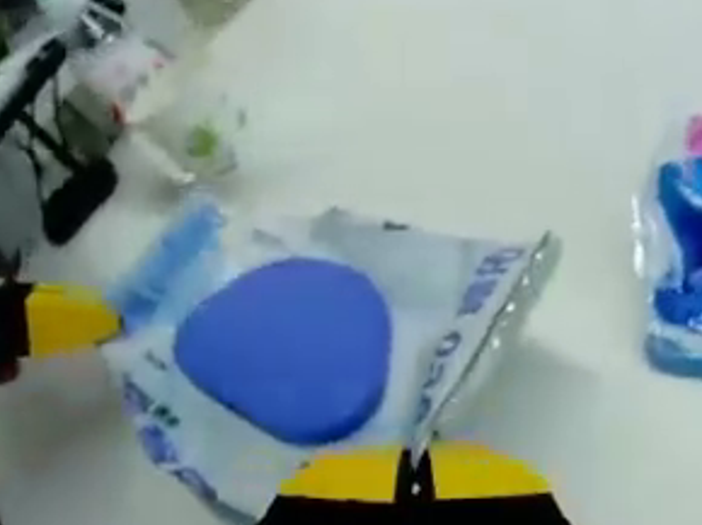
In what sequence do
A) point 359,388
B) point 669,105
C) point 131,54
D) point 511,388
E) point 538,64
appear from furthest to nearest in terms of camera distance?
point 131,54 → point 538,64 → point 669,105 → point 511,388 → point 359,388

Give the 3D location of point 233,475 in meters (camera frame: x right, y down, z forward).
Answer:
(-0.041, 0.073, 0.162)

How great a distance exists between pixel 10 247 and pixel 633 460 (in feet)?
6.27

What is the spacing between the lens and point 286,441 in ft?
0.51

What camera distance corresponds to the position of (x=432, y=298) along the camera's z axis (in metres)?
0.15

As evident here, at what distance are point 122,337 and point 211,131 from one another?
5.34 inches

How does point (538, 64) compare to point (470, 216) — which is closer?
point (470, 216)

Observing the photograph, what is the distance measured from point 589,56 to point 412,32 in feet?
0.48

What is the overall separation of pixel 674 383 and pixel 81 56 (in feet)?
1.20

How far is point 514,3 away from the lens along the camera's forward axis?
0.31m

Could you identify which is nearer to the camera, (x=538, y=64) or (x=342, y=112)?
(x=538, y=64)

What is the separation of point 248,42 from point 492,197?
390 millimetres

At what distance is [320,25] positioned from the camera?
1.429 ft

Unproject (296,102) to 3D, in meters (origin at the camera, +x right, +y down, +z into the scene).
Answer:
(-0.041, -0.117, 0.366)

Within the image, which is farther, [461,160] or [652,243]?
[461,160]

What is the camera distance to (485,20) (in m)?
0.31

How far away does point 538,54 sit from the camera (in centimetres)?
26.6

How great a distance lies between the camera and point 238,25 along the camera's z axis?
564 mm

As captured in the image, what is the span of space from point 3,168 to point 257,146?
56.55 inches

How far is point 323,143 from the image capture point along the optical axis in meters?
0.32

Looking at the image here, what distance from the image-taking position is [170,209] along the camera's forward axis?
36.5 cm

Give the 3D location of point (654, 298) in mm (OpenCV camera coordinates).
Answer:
(100, 14, 149)

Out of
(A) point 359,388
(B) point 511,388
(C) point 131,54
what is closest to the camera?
(A) point 359,388
